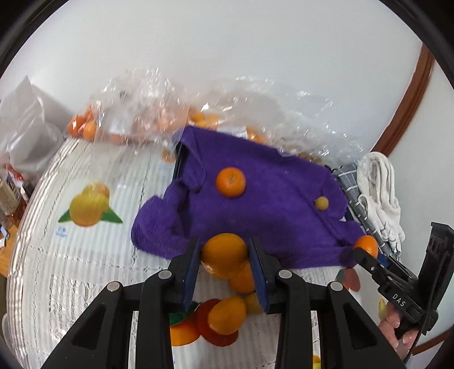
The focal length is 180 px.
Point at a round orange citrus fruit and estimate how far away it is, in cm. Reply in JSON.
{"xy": [224, 253], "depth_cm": 10.4}
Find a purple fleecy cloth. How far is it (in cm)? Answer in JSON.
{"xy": [275, 209], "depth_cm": 25.7}
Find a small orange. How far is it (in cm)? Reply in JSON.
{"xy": [366, 242], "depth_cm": 16.6}
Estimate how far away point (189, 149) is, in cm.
24.0
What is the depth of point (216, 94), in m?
0.295
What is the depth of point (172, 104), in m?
0.247
